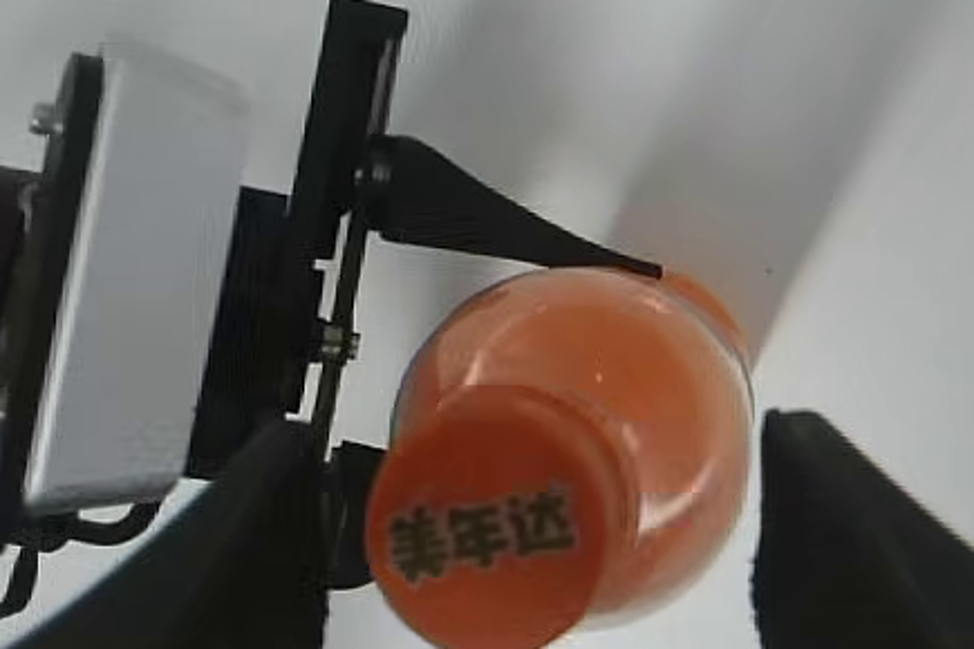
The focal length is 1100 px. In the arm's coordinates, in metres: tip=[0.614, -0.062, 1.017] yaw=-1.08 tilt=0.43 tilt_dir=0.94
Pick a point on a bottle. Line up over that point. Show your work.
Bottle: at (560, 482)
Spot straight below the gripper: (545, 500)
Offset right in the picture ≈ 0.002 m
Offset up in the picture ≈ 0.002 m
Picture right, in the arm's axes = (cos(yaw), sin(yaw)) = (cos(-1.08), sin(-1.08)) = (0.471, -0.882)
Picture up, in the arm's axes = (-sin(yaw), cos(yaw)) = (0.882, 0.471)
Move = offset right × picture right + offset up × picture up = 0.002 × (0.471, -0.882) + 0.002 × (0.882, 0.471) = (0.003, -0.001) m
New position = tip + move = (0.614, -0.062) + (0.003, -0.001) = (0.617, -0.063) m
Distance to move = √(0.003² + (-0.001)²) = 0.003 m
Lined up to begin with (within 0.02 m)? 0.003 < 0.02, so yes
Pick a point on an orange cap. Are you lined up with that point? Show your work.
Orange cap: at (495, 515)
Spot straight below the gripper: (545, 500)
Offset right in the picture ≈ -0.005 m
Offset up in the picture ≈ -0.002 m
Picture right, in the arm's axes = (cos(yaw), sin(yaw)) = (cos(-1.08), sin(-1.08)) = (0.471, -0.882)
Picture up, in the arm's axes = (-sin(yaw), cos(yaw)) = (0.882, 0.471)
Move = offset right × picture right + offset up × picture up = -0.005 × (0.471, -0.882) + (-0.002) × (0.882, 0.471) = (-0.004, 0.003) m
New position = tip + move = (0.614, -0.062) + (-0.004, 0.003) = (0.610, -0.059) m
Distance to move = √((-0.004)² + 0.003²) = 0.005 m
Lined up (within 0.02 m)? 0.005 < 0.02, so yes
